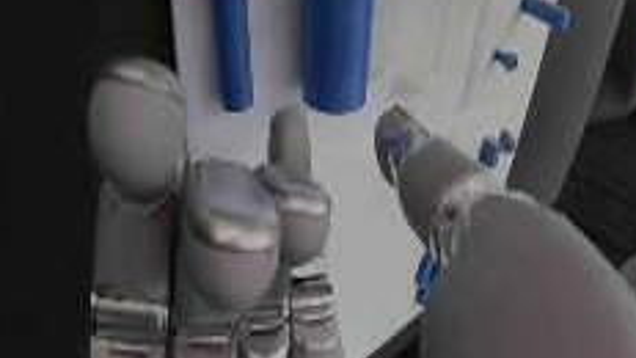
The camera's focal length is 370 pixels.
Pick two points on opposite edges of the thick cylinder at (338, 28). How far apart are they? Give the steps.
Physical size ≈ 3.3 cm
Edge pixels: (298, 28), (373, 28)
Size in the image = 373 − 298 = 75 px
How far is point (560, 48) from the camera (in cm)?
39.5
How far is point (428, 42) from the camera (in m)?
0.22
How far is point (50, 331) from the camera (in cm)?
14.8
